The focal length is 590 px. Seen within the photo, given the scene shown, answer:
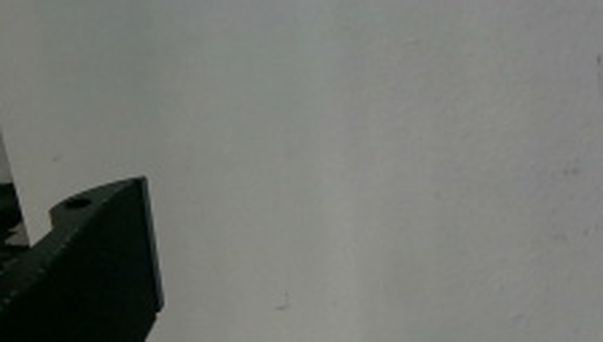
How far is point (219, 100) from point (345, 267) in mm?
84

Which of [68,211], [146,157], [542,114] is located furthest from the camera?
[146,157]

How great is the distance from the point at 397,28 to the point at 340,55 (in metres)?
0.024

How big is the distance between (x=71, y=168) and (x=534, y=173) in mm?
185

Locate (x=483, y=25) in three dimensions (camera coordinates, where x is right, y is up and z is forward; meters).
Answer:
(0.070, 0.056, 0.217)

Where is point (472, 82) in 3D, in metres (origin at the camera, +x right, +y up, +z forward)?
(0.066, 0.034, 0.221)

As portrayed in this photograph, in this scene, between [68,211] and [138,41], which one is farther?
[138,41]

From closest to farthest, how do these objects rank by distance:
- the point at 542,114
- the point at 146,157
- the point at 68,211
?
the point at 68,211 < the point at 542,114 < the point at 146,157

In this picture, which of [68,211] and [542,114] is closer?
[68,211]

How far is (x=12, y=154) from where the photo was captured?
0.811ft

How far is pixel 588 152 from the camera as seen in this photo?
220 mm

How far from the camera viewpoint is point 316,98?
0.229 m

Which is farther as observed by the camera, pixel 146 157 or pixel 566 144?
pixel 146 157

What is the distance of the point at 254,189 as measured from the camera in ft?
0.782

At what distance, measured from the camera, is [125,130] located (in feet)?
0.789

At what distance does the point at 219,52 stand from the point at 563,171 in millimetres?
143

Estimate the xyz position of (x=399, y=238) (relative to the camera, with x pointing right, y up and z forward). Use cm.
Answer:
(4.0, -2.7, 23.5)

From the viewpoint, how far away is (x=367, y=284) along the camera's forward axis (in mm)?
240

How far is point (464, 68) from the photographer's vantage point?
0.220 meters

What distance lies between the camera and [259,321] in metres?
0.248

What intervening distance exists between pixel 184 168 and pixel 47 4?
0.081 meters

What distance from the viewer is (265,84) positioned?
0.231m
